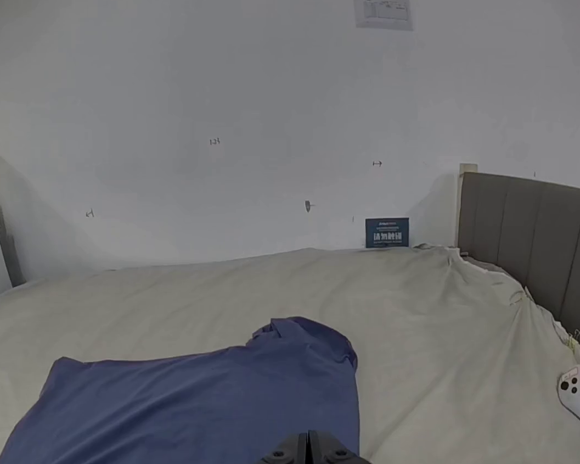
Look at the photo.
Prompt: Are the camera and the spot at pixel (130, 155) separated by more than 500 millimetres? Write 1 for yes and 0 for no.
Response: 1

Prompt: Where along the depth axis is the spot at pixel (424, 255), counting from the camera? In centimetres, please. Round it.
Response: about 100 centimetres

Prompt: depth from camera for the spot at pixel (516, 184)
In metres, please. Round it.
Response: about 0.69 metres

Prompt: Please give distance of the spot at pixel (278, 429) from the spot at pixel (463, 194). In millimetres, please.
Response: about 1020 millimetres

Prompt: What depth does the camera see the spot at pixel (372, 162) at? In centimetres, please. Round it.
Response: about 116 centimetres

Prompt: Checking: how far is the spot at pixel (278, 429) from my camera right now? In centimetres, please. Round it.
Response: about 35 centimetres

